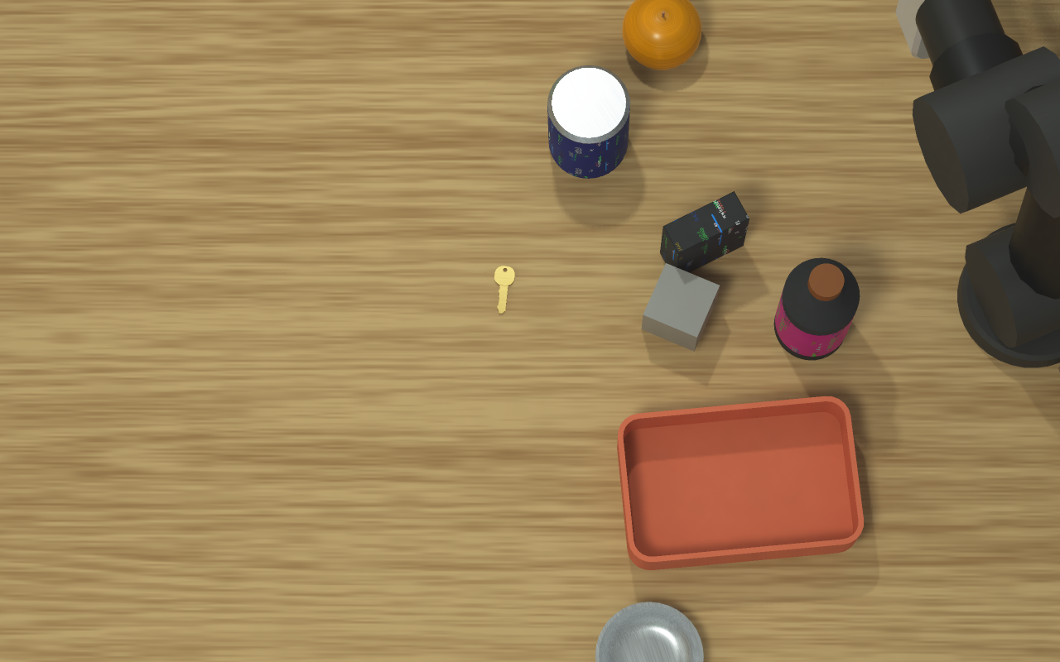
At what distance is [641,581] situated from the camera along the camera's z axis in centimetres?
222.8

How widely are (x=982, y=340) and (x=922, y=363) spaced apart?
5.9 cm

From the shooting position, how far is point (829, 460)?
7.379 feet

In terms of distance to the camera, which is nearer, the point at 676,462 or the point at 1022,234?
the point at 1022,234

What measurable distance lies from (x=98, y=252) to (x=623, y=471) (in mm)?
531

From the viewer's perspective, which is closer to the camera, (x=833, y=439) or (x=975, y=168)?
(x=975, y=168)

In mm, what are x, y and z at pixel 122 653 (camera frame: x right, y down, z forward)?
(-363, 287, 2220)

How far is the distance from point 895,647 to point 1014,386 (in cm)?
26.4

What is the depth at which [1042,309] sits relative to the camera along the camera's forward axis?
7.069 feet

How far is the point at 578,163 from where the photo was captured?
2279 mm

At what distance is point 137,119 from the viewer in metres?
2.35

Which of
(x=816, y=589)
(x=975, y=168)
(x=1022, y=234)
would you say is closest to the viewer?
(x=975, y=168)

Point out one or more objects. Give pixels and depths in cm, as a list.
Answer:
- box (705, 233): 221.7 cm
- can (588, 121): 222.1 cm

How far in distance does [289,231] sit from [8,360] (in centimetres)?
28.3

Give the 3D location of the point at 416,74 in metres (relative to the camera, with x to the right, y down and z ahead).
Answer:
(-0.107, -0.242, 2.352)

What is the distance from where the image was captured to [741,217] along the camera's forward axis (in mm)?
2220

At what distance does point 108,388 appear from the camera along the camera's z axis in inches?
89.80

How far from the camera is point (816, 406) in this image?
2.24 m
